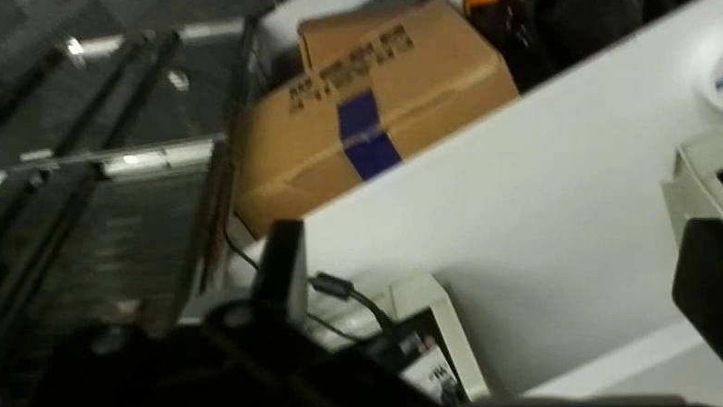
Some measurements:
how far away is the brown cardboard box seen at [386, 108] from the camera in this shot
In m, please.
0.744

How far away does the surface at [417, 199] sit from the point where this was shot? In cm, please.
62.9

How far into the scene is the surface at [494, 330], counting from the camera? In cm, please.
69.7

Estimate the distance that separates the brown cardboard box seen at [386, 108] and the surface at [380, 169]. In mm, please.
71

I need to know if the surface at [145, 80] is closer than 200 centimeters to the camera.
yes

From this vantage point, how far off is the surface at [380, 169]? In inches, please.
28.7

